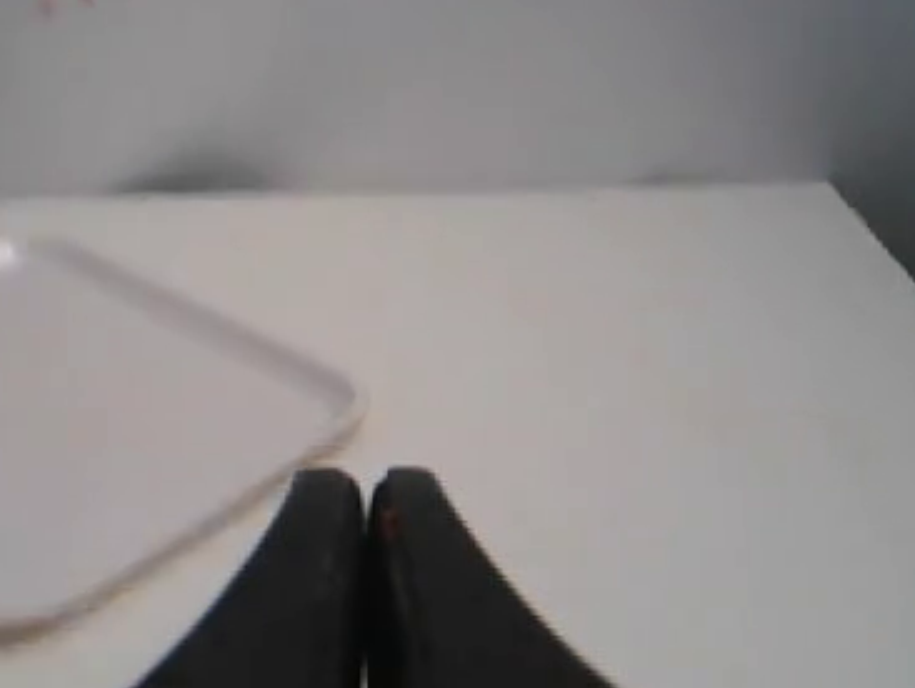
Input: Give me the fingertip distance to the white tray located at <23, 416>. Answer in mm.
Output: Approx. 444 millimetres
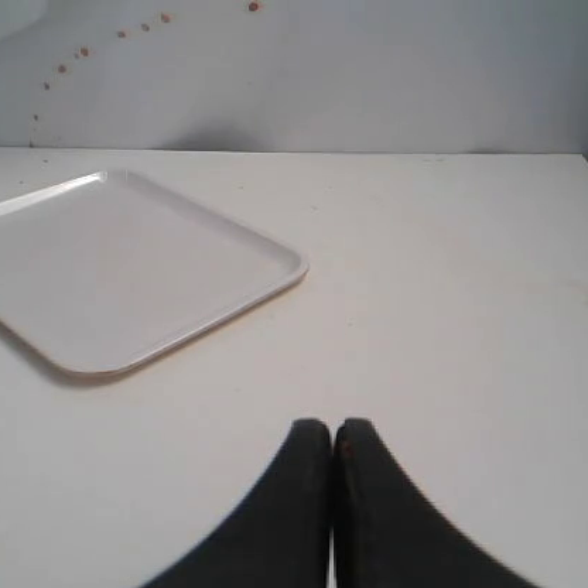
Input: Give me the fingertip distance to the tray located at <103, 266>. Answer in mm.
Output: Approx. 437 millimetres
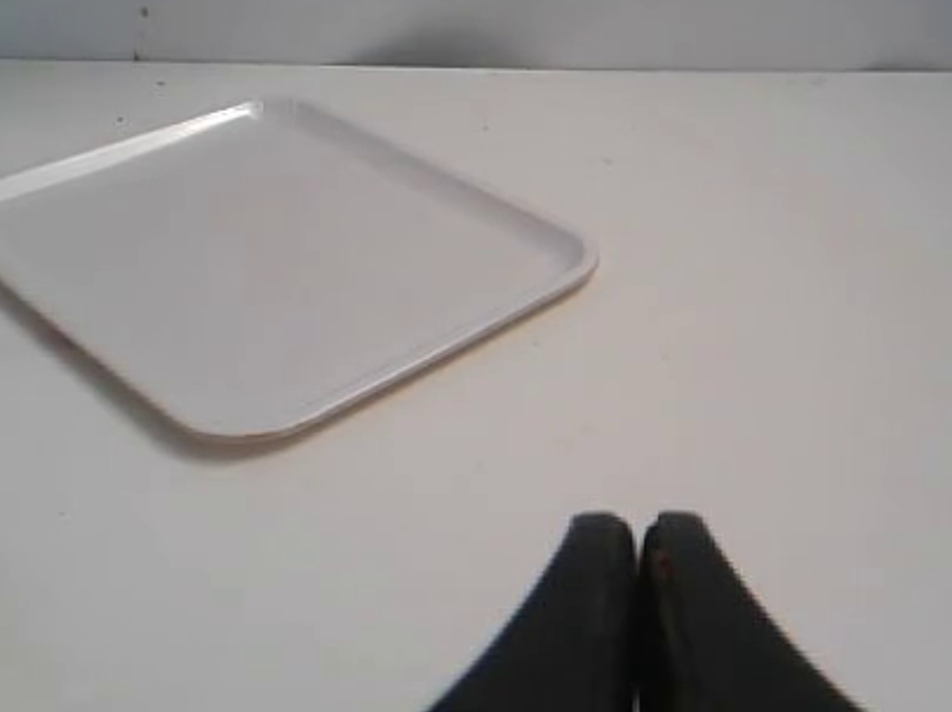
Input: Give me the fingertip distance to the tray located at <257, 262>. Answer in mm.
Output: Approx. 434 millimetres
